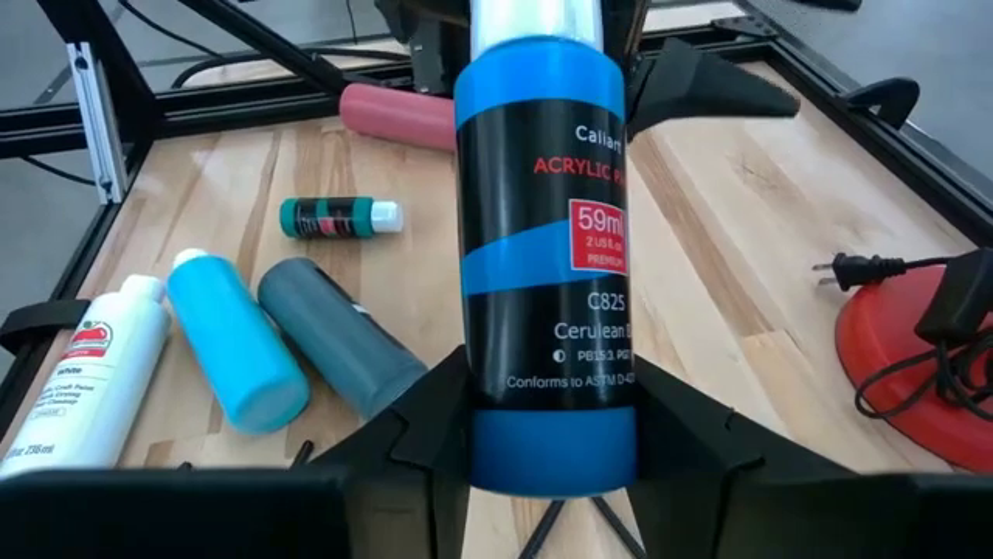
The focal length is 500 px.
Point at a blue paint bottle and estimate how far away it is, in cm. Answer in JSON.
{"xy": [539, 86], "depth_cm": 8.6}
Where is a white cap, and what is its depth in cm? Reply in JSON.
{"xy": [388, 211], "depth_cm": 42.0}
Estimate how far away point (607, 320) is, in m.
0.09
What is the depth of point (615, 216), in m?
0.09
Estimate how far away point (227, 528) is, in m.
0.04
